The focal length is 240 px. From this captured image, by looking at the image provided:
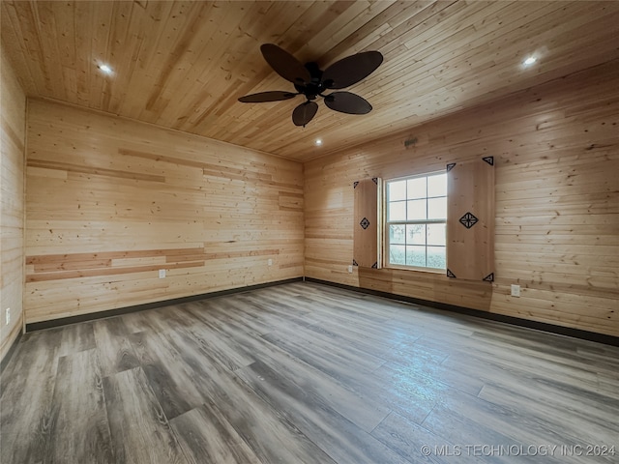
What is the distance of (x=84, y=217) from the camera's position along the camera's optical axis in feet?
10.7

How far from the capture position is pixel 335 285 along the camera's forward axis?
518 centimetres

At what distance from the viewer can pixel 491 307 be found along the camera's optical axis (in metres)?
3.24

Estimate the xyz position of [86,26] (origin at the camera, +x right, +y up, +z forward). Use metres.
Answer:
(-1.81, 1.67, 1.97)

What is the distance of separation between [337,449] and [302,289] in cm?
367

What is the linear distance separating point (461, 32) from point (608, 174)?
2.21 m

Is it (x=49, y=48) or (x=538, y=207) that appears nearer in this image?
(x=49, y=48)

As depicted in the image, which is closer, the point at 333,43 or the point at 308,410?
the point at 308,410

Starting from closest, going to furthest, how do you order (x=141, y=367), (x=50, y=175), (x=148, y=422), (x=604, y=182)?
(x=148, y=422), (x=141, y=367), (x=604, y=182), (x=50, y=175)

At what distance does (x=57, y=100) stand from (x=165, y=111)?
1219 millimetres

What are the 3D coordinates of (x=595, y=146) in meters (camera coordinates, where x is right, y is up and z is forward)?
(3.10, 0.93, 2.63)

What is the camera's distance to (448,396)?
176 cm

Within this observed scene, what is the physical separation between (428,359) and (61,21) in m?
4.24

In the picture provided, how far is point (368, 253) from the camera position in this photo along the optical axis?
444 centimetres

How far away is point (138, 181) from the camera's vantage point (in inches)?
146

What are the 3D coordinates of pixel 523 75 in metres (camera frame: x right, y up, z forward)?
(2.36, 1.72, 2.68)

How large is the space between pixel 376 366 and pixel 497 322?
210 centimetres

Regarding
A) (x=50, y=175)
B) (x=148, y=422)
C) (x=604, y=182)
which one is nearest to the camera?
(x=148, y=422)

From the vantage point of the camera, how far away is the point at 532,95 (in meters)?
2.95

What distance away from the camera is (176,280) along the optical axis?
402 centimetres

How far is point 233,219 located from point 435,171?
364cm

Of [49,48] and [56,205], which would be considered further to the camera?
[56,205]

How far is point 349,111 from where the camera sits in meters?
2.66
